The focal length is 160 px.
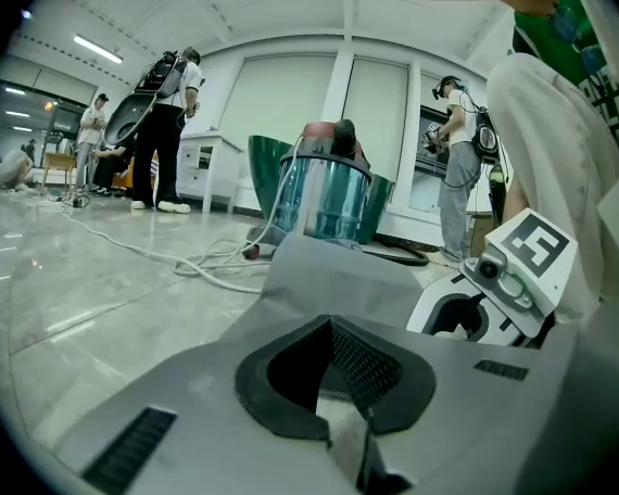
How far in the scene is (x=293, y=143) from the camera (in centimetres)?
180.2

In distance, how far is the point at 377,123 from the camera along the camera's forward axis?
5.240 feet

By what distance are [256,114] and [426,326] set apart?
2.664 metres

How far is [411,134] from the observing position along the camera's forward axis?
139.1 cm

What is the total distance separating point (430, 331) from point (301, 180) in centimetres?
42.8

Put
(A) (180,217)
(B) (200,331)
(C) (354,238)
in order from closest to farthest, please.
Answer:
(B) (200,331) → (C) (354,238) → (A) (180,217)

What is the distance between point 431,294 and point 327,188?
1.170 feet

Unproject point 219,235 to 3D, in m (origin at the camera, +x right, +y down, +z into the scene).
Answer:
(-0.404, -0.052, 0.704)

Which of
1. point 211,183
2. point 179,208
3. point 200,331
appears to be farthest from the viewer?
point 211,183

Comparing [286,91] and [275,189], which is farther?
[286,91]

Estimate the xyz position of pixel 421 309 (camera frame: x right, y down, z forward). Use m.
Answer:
(0.110, 0.064, 0.138)

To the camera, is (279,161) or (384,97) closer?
(279,161)

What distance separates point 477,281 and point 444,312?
0.047 m

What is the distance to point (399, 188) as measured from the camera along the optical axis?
1.638 m

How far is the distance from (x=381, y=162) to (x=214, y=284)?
2040mm

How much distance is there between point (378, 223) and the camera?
123.1 centimetres

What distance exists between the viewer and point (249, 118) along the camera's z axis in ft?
6.056

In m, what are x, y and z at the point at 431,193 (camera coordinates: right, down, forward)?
(1.620, -0.708, 1.781)

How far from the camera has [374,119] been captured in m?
1.596

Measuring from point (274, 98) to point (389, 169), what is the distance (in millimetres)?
1833

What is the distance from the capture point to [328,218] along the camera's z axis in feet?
1.434

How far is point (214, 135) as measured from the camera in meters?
1.284

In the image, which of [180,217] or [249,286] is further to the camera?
[180,217]
